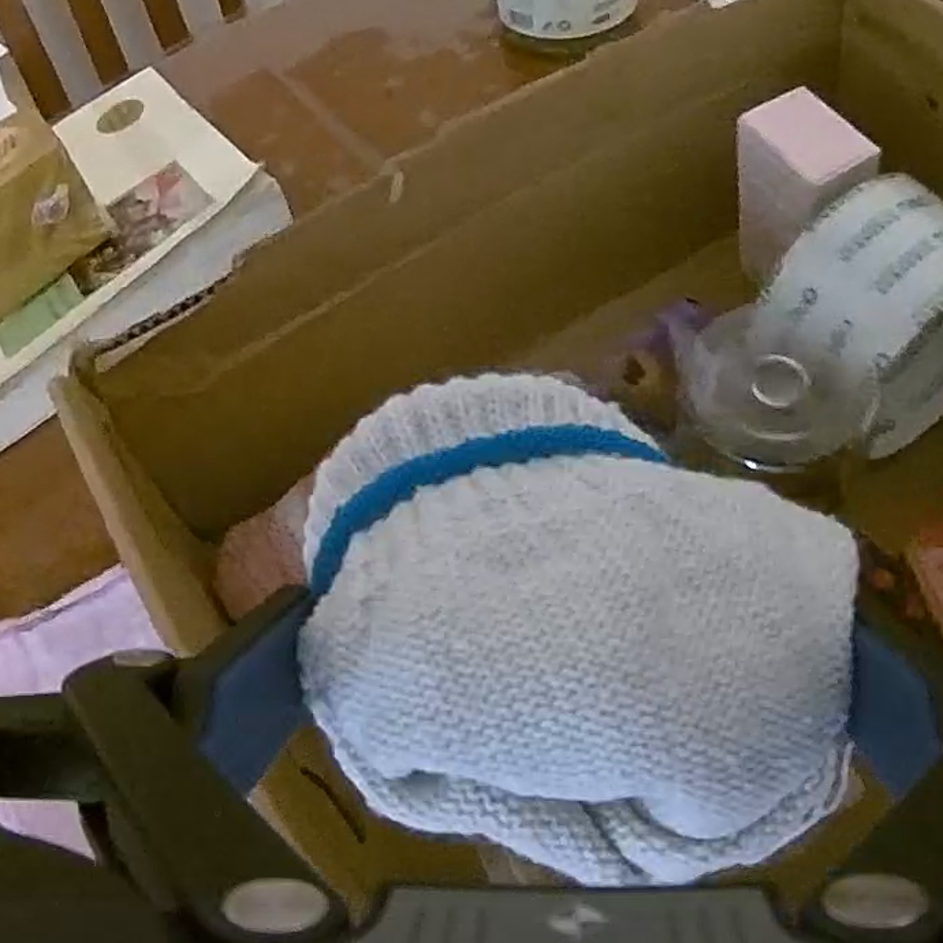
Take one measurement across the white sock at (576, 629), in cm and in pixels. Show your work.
Actual span ≈ 7.2 cm
Opposite edges: (308, 623), (853, 637)
Span in the image = √((853 − 308)² + (637 − 623)²) = 545 px
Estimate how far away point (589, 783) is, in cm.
11.4
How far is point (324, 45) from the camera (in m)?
0.521
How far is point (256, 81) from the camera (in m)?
0.508
